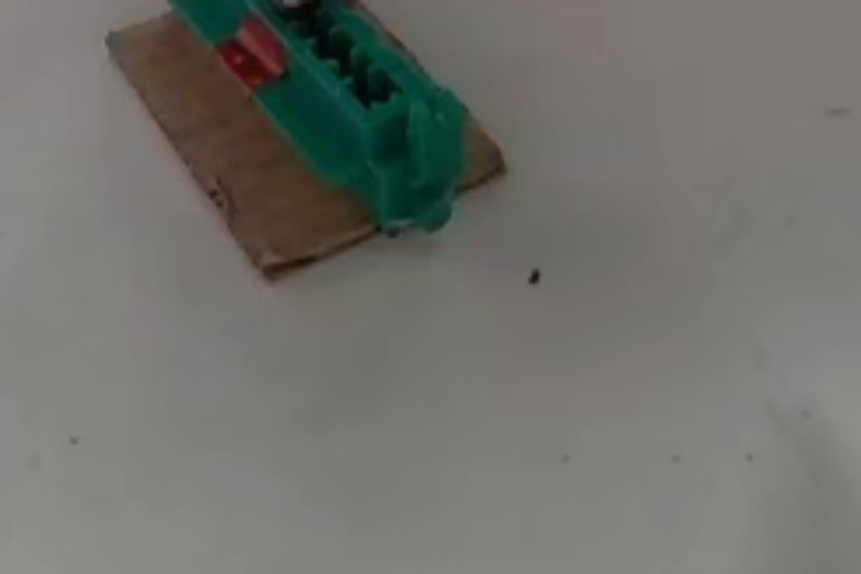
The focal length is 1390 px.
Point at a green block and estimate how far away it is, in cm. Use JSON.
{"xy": [365, 117], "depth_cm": 12.7}
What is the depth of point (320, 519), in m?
0.117
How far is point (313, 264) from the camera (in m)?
0.135
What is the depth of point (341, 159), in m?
0.133
